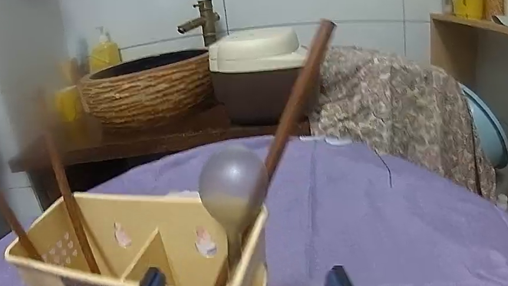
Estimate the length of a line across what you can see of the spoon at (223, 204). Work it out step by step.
Actual size: about 2.9 cm
Edges: (200, 195), (254, 217)
Size in the image = sqrt((254 - 200)^2 + (217 - 195)^2) = 58 px
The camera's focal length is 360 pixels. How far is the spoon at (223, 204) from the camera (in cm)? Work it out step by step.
Depth = focal length * actual size / size in the image = 360 * 2.9 / 58 = 18.0 cm
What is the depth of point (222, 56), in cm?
69.8
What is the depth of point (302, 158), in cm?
54.4
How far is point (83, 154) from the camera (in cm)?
81.2
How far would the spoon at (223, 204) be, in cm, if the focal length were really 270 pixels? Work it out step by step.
Depth = focal length * actual size / size in the image = 270 * 2.9 / 58 = 13.5 cm
